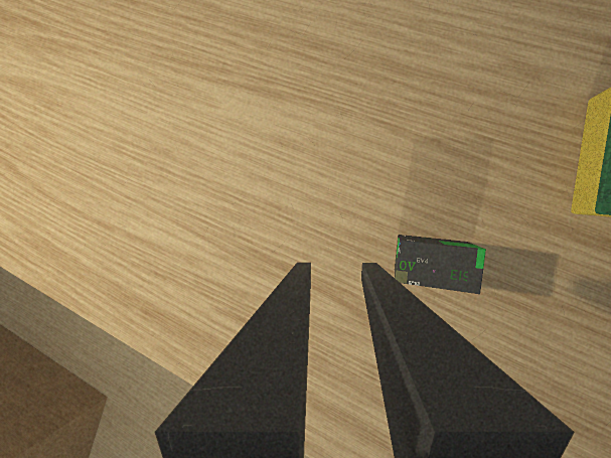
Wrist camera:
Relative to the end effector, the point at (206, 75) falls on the left.
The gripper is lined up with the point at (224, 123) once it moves 4.6 inches to the left and 2.6 inches up.
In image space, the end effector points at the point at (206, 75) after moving up.
